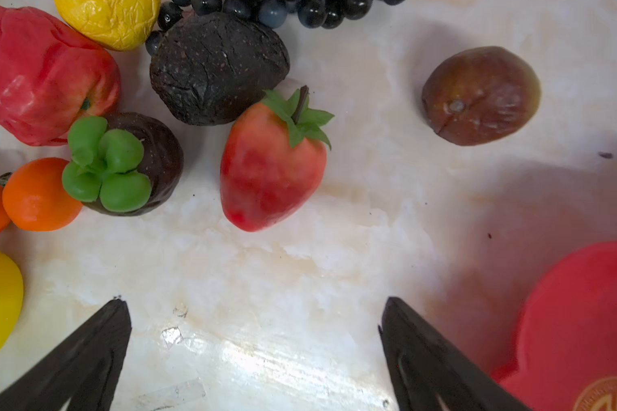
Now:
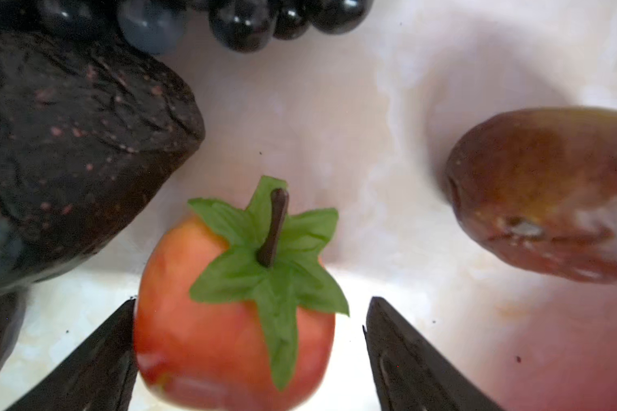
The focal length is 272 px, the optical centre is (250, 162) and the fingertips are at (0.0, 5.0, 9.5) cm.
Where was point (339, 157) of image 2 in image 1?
[359, 95]
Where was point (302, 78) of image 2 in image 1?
[338, 53]
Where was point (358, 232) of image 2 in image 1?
[373, 140]
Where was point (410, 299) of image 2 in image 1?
[408, 186]
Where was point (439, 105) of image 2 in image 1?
[417, 68]
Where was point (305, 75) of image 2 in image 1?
[339, 51]
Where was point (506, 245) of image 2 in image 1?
[453, 124]
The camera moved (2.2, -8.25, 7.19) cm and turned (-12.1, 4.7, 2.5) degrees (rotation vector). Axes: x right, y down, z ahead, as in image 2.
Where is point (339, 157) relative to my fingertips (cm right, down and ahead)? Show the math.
Match in image 1: (359, 95)
Lens distortion: small
Corrected for the turn = (359, 95) rotated by (12.1, -4.7, -2.5) degrees = (337, 28)
Parallax in y = 28 - 157 = -129 px
Pixels from centre = 28 - 162 = -134 px
Depth = (focal length * move down - pixels from centre * move ahead) / parallax = (272 * (-8.25) - (-134) * 7.19) / (-129) = (-2244 - (-963.46)) / (-129) = -1280.54 / (-129) = 9.9 cm
Right of the camera = (x - centre x) * depth / focal length = (339 - 250) * 9.9 / 272 = 3.2 cm
Down from the camera = (y - centre y) * depth / focal length = (157 - 162) * 9.9 / 272 = -0.2 cm
Offset = (right, down, depth) - fingertips = (3.2, -0.2, 9.9) - (0.0, 5.0, 9.5) = (3.2, -5.2, 0.4) cm
Is that point where the fingertips would close? no
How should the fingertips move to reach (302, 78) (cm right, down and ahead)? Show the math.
Match in image 1: (338, 53)
Lens distortion: small, but non-square pixels can throw off triangulation
Estimated depth ≈ 10.1 cm
Right of the camera ≈ 1.9 cm
Down from the camera ≈ -2.9 cm
Offset = (right, down, depth) - fingertips = (1.9, -2.9, 10.1) - (0.0, 5.0, 9.5) = (1.9, -7.9, 0.6) cm
Is that point where the fingertips would close? no
